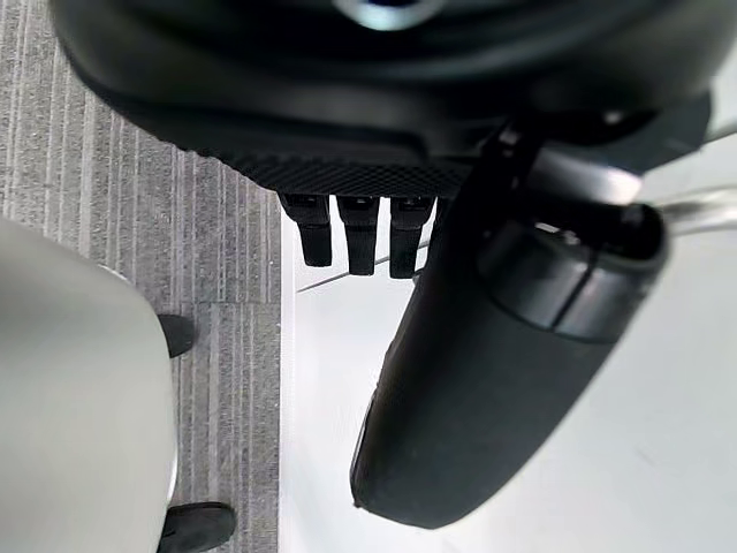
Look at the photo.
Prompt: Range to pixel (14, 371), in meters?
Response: around 0.112 m

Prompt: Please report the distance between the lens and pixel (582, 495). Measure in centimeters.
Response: around 13.1 cm

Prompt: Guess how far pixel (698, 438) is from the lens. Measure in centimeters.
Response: around 10.1 cm

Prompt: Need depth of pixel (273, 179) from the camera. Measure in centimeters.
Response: around 8.2 cm

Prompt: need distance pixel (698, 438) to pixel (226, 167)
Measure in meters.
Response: around 0.673 m

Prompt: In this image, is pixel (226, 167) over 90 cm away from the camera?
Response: no

